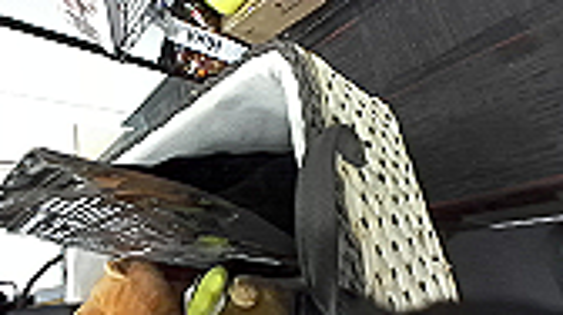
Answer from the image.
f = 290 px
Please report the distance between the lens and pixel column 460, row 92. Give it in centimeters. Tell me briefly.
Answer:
Maybe 73.4 cm.
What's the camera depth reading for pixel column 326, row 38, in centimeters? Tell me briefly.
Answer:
Maybe 101.7 cm.
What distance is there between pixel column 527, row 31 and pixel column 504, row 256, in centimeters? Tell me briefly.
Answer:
Estimated: 53.1 cm.
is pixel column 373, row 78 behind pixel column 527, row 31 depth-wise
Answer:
yes
